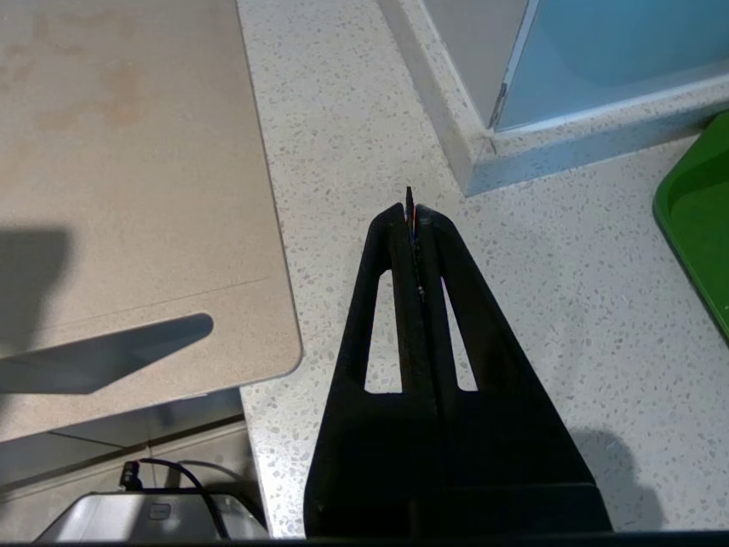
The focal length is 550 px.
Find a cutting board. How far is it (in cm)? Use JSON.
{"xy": [69, 172], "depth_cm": 36.5}
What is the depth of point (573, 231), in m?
0.354
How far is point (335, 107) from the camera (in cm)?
39.7
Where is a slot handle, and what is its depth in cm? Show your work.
Location: (87, 355)
Endpoints: (81, 340), (93, 392)
Span in the image = √((93 − 81)² + (392 − 340)²) = 53 px
Actual span ≈ 3.1 cm
Depth = focal length × actual span ÷ span in the image = 550 × 3.1 ÷ 53 = 32.2 cm
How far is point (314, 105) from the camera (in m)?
0.397
